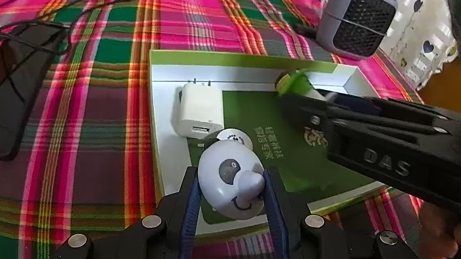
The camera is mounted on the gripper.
Would an on-camera flash light the white charger less strongly than the white panda-face toy?
yes

A time-of-flight sensor at the camera times light round trips. Which gives the longer round trip: the white charger or the white panda-face toy?
the white charger

If detections are sorted by top-left-origin y in descending order, which comes first, the white panda-face toy or the white charger?
the white panda-face toy

